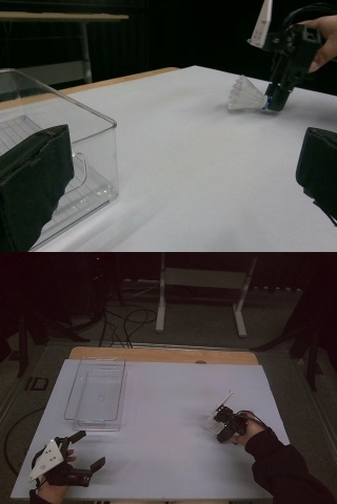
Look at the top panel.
> Do you know how wide the shuttlecock located at (246, 94) is? Use m.
Probably around 0.055 m.
